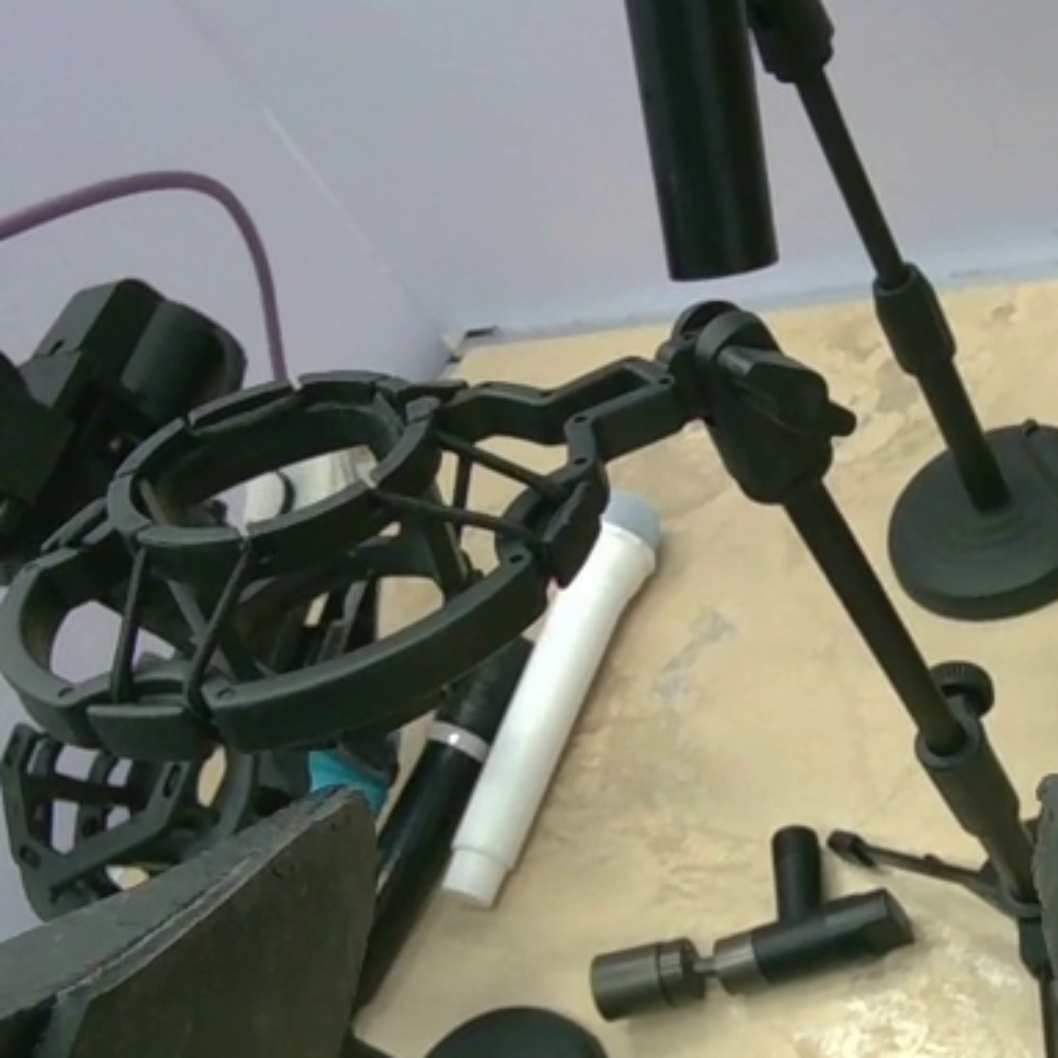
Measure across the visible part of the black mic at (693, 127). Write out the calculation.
Physical size ≈ 3.4 cm
Endpoints: (647, 134), (759, 118)
Size in the image = sqrt((759 - 647)^2 + (134 - 118)^2) = 113 px
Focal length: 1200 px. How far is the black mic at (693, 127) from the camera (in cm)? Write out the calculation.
Distance from the camera = focal length * physical size / size in the image = 1200 * 3.4 / 113 = 36.1 cm
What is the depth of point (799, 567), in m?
0.617
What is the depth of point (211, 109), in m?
0.812
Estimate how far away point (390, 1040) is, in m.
0.560
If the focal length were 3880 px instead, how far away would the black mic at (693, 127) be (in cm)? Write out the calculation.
Distance from the camera = focal length * physical size / size in the image = 3880 * 3.4 / 113 = 116.7 cm
